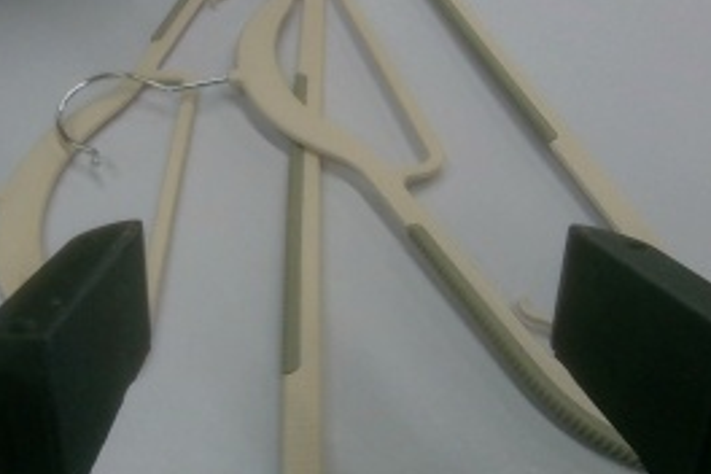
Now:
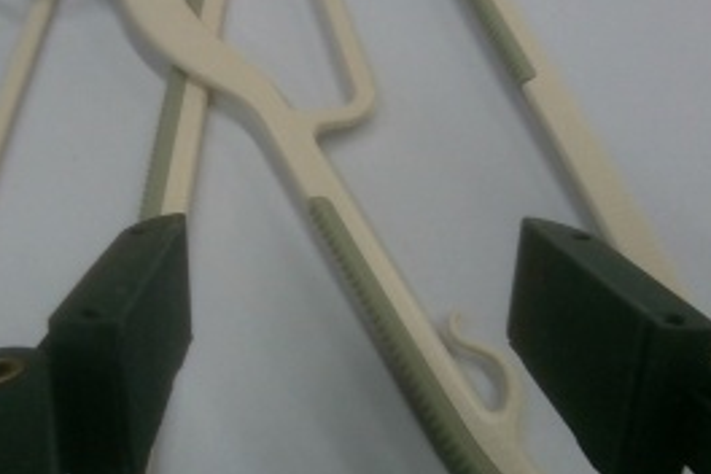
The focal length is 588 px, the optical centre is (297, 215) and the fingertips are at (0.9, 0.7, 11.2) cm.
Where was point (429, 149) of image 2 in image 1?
[488, 191]
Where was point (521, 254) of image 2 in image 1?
[568, 260]
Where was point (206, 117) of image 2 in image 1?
[321, 177]
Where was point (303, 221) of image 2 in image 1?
[404, 246]
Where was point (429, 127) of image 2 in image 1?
[486, 176]
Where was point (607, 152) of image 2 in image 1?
[618, 188]
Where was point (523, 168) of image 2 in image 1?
[559, 201]
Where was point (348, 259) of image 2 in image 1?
[442, 265]
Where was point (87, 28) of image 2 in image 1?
[222, 120]
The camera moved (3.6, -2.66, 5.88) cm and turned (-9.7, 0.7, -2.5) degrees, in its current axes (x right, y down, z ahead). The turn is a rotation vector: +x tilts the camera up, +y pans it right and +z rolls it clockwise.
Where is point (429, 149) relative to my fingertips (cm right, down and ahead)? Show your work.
Same point in image 1: (488, 191)
Lens distortion: small
Without the rotation = (488, 191) rotated by (9.7, -0.7, 2.5) degrees = (487, 98)
Parallax in x = 487 - 429 = 58 px
Pixels from centre = 487 - 297 = 190 px
Depth = (focal length * move right - pixels from centre * move ahead) / parallax = (588 * 3.6 - 190 * 5.88) / 58 = (2116.8 - 1117.2) / 58 = 999.6 / 58 = 17.2 cm
Right of the camera = (x - centre x) * depth / focal length = (429 - 297) * 17.2 / 588 = 3.9 cm
Down from the camera = (y - centre y) * depth / focal length = (149 - 215) * 17.2 / 588 = -1.9 cm
Offset = (right, down, depth) - fingertips = (3.9, -1.9, 17.2) - (0.9, 0.7, 11.2) = (3.0, -2.6, 6.0) cm
Would the fingertips close on that exact spot? no
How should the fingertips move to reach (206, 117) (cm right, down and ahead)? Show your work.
Same point in image 1: (321, 177)
Lens distortion: small
Without the rotation = (321, 177) rotated by (9.7, -0.7, 2.5) degrees = (318, 76)
Parallax in x = 318 - 206 = 112 px
Pixels from centre = 318 - 297 = 21 px
Depth = (focal length * move right - pixels from centre * move ahead) / parallax = (588 * 3.6 - 21 * 5.88) / 112 = (2116.8 - 123.48) / 112 = 1993.32 / 112 = 17.8 cm
Right of the camera = (x - centre x) * depth / focal length = (206 - 297) * 17.8 / 588 = -2.8 cm
Down from the camera = (y - centre y) * depth / focal length = (117 - 215) * 17.8 / 588 = -3.0 cm
Offset = (right, down, depth) - fingertips = (-2.8, -3.0, 17.8) - (0.9, 0.7, 11.2) = (-3.7, -3.7, 6.6) cm
Would the fingertips close on that exact spot? no
